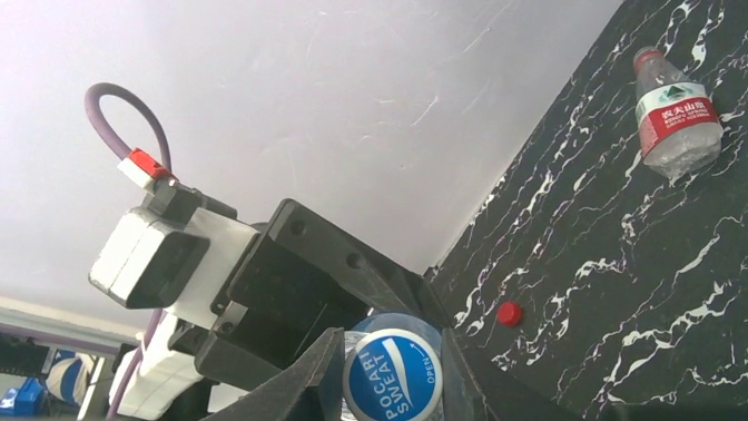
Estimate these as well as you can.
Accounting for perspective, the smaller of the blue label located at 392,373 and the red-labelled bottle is the blue label.
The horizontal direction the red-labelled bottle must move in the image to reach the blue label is left.
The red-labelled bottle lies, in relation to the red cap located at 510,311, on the right side of it in the image.
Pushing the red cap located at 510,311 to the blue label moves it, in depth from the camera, closer
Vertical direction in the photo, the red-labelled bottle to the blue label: down.
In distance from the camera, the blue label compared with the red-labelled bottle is closer.
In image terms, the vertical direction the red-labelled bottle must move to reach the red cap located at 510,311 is down.
